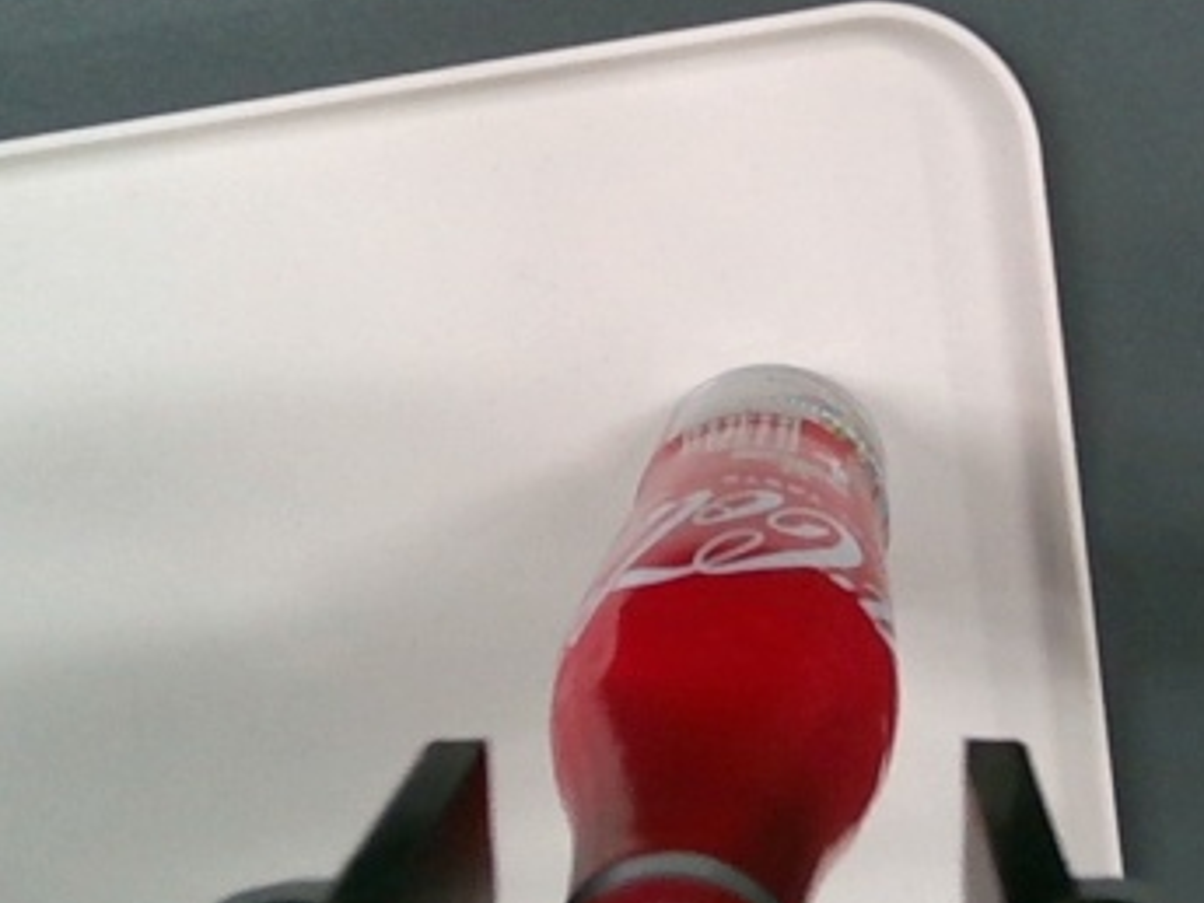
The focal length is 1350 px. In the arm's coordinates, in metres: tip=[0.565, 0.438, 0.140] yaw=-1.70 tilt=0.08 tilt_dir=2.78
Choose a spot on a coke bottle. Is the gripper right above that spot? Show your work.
Coke bottle: pixel (722, 673)
Where the gripper would land: (708, 804)
Offset right in the image ≈ 0.001 m
Offset up in the image ≈ 0.010 m
Image right, in the arm's axes = (cos(yaw), sin(yaw)) = (cos(-1.70), sin(-1.70)) = (-0.129, -0.992)
Image up, in the arm's axes = (-sin(yaw), cos(yaw)) = (0.992, -0.129)
Move = offset right × image right + offset up × image up = 0.001 × (-0.129, -0.992) + 0.010 × (0.992, -0.129) = (0.010, -0.002) m
Goal = tip + move = (0.565, 0.438) + (0.010, -0.002) = (0.575, 0.436) m
Length of the move = √(0.010² + (-0.002)²) = 0.010 m
Lined up (within 0.02 m)? 0.010 < 0.02, so yes
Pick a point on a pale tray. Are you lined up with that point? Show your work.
Pale tray: pixel (180, 449)
Where the gripper would land: (708, 804)
Offset right in the image ≈ -0.134 m
Offset up in the image ≈ 0.000 m
Image right, in the arm's axes = (cos(yaw), sin(yaw)) = (cos(-1.70), sin(-1.70)) = (-0.129, -0.992)
Image up, in the arm's axes = (-sin(yaw), cos(yaw)) = (0.992, -0.129)
Move = offset right × image right + offset up × image up = -0.134 × (-0.129, -0.992) + 0.000 × (0.992, -0.129) = (0.017, 0.133) m
Goal = tip + move = (0.565, 0.438) + (0.017, 0.133) = (0.582, 0.571) m
Length of the move = √(0.017² + 0.133²) = 0.134 m
Lined up (within 0.02 m)? 0.134 ≥ 0.02, so no
